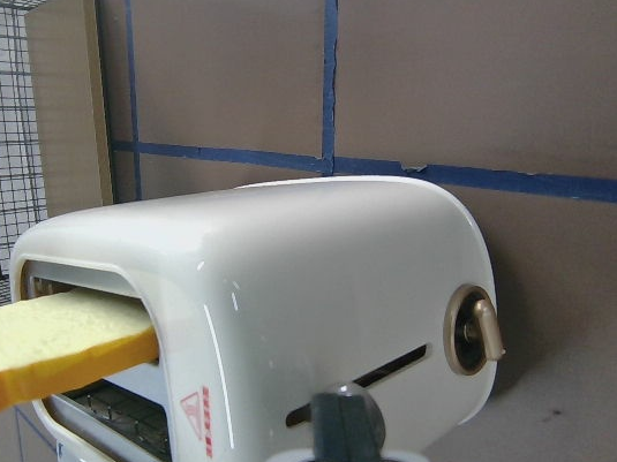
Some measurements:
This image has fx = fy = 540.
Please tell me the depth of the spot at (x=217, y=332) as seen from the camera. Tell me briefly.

The camera sees the spot at (x=217, y=332) at a depth of 16.7 centimetres.

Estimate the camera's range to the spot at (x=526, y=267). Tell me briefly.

Relative to the camera, the spot at (x=526, y=267) sits at a depth of 25.9 centimetres.

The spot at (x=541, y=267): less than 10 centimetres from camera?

nope

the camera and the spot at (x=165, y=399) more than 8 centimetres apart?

yep

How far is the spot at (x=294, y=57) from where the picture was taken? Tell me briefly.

Relative to the camera, the spot at (x=294, y=57) sits at a depth of 34.4 centimetres.

